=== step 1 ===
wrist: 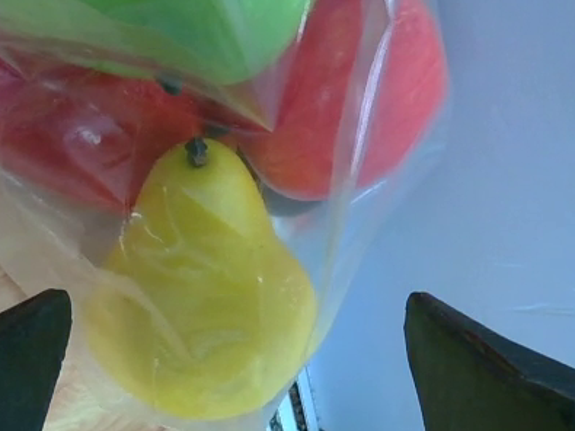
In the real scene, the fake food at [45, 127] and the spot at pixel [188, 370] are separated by 0.078 m, point to point.
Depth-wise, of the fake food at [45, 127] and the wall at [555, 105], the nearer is the fake food.
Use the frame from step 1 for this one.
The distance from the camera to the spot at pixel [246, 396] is 0.165 m.
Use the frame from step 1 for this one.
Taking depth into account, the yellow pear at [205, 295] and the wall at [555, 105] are 0.134 m apart.
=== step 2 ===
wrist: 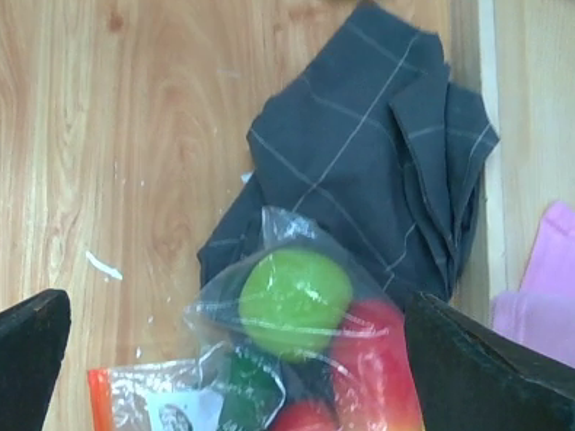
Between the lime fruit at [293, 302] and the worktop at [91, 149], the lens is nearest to the lime fruit.
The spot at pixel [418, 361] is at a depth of 0.138 m.
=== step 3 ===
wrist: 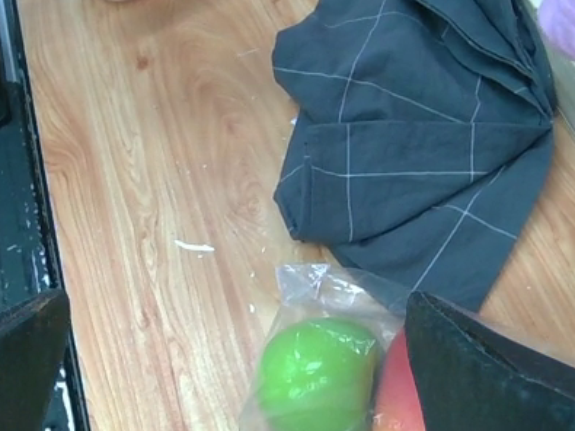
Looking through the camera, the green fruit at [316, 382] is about 0.302 m away.
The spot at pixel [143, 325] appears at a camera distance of 0.419 m.
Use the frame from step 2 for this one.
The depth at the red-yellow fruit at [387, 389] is 0.349 m.
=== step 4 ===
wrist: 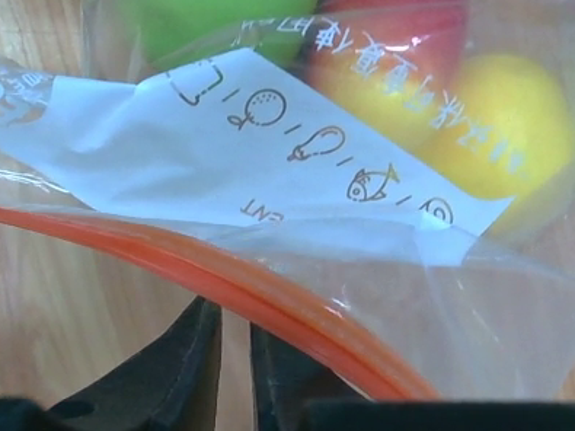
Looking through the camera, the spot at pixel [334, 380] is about 0.089 m away.
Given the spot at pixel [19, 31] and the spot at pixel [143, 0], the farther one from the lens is the spot at pixel [19, 31].
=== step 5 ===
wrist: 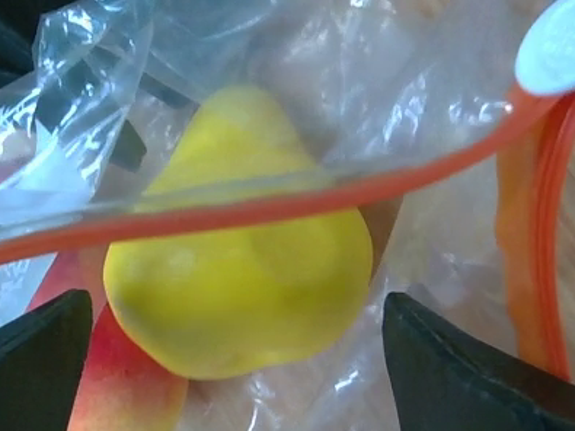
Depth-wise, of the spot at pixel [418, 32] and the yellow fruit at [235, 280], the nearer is the yellow fruit at [235, 280].
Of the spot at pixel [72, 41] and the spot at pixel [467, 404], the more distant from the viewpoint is the spot at pixel [72, 41].
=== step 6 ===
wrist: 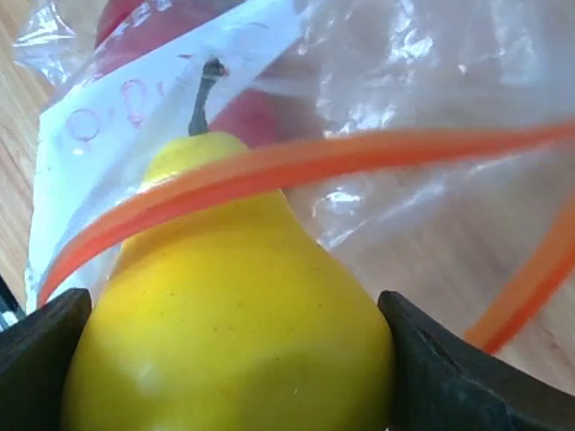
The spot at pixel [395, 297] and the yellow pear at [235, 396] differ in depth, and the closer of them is the yellow pear at [235, 396].
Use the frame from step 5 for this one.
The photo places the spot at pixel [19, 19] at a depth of 0.143 m.
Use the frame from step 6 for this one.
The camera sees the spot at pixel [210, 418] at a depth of 0.097 m.
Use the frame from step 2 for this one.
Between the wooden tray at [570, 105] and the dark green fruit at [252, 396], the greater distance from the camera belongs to the wooden tray.
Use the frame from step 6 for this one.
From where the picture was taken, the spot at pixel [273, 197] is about 0.138 m away.
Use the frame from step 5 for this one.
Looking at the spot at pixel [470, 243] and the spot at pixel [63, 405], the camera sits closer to the spot at pixel [63, 405].
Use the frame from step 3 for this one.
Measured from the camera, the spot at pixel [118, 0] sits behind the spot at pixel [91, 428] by 0.188 m.
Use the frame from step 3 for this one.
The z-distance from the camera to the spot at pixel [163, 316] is 0.419 m.
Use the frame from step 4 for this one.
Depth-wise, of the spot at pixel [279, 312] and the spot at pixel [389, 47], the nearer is the spot at pixel [279, 312].
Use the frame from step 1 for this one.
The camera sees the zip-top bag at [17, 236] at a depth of 0.203 m.
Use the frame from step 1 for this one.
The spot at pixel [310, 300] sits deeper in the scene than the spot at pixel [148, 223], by 0.025 m.
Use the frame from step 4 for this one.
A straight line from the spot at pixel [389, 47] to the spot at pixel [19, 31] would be 0.146 m long.
